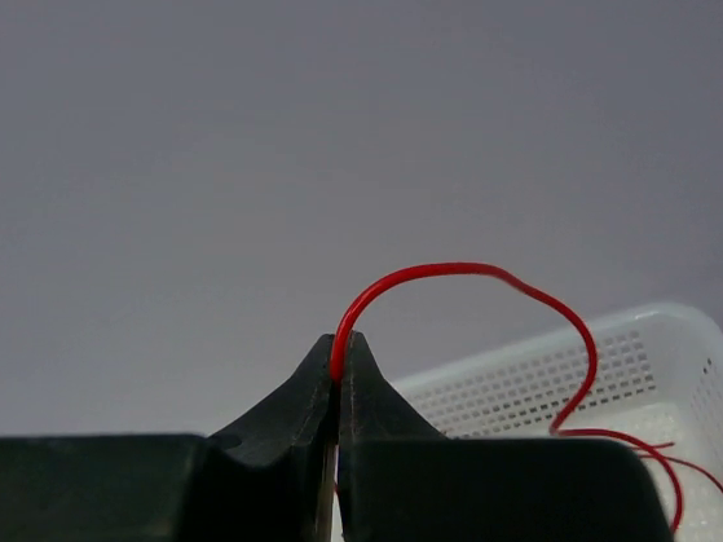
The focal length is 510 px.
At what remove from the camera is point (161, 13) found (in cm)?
25.7

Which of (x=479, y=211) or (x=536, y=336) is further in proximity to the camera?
(x=536, y=336)

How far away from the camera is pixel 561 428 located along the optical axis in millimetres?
485

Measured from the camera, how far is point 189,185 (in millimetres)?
324

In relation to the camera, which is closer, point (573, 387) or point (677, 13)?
point (677, 13)

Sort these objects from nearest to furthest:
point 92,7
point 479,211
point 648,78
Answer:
point 92,7 → point 648,78 → point 479,211

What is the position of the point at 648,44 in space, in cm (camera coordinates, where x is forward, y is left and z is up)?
(27.1, -15.3, 12.0)

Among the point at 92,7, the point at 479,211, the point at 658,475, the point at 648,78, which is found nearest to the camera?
the point at 92,7

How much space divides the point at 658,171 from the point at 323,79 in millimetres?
221

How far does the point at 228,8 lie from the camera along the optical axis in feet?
0.843

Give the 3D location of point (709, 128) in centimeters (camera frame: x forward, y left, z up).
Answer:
(30.7, -21.0, 8.6)

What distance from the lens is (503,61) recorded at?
276 mm

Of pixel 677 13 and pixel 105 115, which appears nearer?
pixel 677 13

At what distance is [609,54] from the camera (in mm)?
275

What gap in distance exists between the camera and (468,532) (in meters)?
0.030

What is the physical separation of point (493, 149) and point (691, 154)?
12.7cm

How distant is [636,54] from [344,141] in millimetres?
167

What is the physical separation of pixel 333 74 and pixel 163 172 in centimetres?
12.3

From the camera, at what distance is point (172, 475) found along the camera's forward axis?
3.2cm

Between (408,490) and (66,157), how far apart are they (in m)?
0.343

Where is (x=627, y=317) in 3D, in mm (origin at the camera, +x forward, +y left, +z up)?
(416, -219, -38)

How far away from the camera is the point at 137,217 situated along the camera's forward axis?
1.114ft
